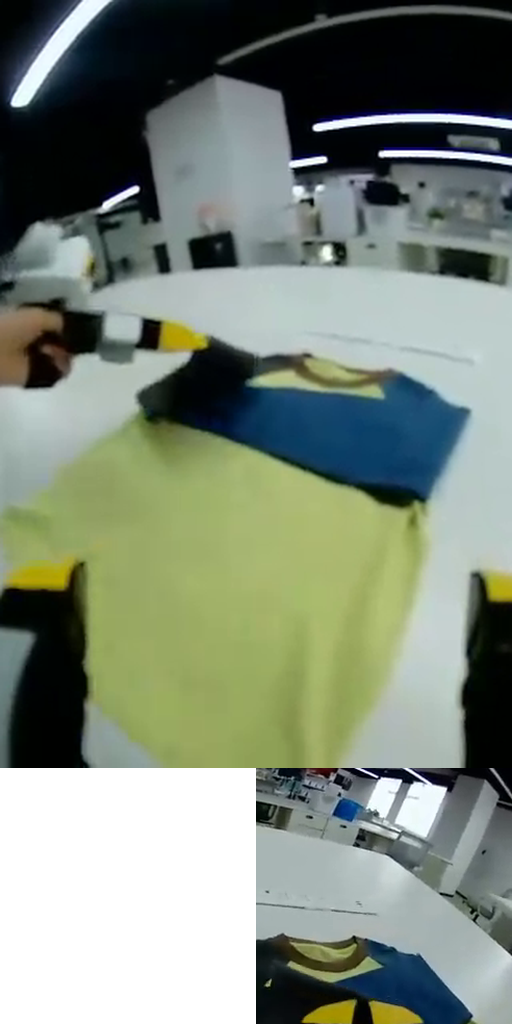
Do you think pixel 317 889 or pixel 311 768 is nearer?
pixel 317 889

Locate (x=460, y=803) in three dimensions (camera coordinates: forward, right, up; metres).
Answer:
(4.100, 1.623, 1.914)

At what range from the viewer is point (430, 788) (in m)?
5.590

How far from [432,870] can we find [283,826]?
2545 mm

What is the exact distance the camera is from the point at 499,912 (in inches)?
86.35

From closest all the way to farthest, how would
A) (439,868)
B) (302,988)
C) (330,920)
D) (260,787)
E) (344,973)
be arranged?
1. (302,988)
2. (344,973)
3. (330,920)
4. (260,787)
5. (439,868)

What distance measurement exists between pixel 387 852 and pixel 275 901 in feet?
8.346

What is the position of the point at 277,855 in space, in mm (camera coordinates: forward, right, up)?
(548, -291, 118)

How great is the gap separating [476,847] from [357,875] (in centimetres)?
439.2

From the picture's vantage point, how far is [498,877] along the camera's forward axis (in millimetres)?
4538

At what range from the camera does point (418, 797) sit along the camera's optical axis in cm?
583.3

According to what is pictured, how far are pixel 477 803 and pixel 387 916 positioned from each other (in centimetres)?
429.2

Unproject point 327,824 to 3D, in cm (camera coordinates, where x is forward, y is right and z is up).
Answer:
(221.4, -59.2, 77.2)

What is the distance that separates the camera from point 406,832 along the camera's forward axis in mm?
2773

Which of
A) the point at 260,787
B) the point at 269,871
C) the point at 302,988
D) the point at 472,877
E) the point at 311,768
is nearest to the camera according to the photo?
the point at 302,988

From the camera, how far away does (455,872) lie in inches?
172.51

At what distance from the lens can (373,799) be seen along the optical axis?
659.0cm

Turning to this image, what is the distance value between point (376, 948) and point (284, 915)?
6.22 inches

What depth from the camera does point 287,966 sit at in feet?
0.754

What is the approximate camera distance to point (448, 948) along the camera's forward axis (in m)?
0.474

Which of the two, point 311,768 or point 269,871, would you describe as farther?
point 311,768

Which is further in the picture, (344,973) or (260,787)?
(260,787)

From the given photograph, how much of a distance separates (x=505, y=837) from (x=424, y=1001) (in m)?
5.316
